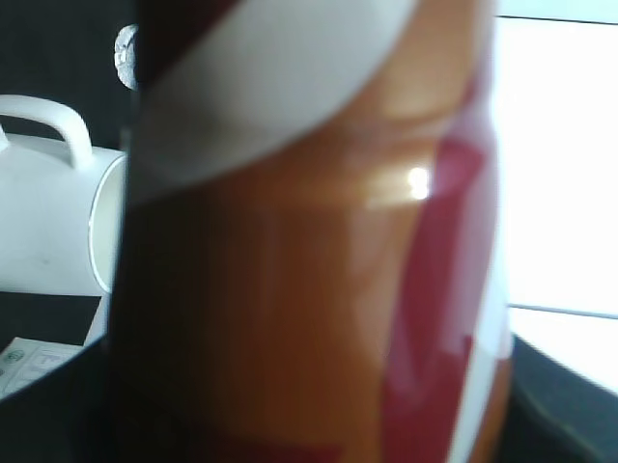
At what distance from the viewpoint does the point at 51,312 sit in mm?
312

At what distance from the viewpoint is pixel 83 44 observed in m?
0.32

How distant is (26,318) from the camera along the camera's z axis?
0.952 feet

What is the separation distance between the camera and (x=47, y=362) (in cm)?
30.5

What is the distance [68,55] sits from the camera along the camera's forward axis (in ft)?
1.02
